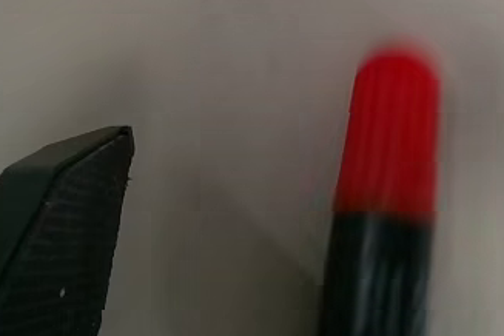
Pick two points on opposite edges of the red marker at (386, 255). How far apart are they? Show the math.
Actual span: about 1.7 cm
Edges: (327, 250), (430, 260)
Span in the image = sqrt((430 - 327)^2 + (260 - 250)^2) = 103 px
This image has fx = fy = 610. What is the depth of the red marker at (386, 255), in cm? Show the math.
Depth = focal length * actual span / span in the image = 610 * 1.7 / 103 = 10.1 cm
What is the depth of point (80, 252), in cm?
7.8
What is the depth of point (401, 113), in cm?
10.7
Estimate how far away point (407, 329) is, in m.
0.10
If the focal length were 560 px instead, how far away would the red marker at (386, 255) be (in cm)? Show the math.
Depth = focal length * actual span / span in the image = 560 * 1.7 / 103 = 9.2 cm
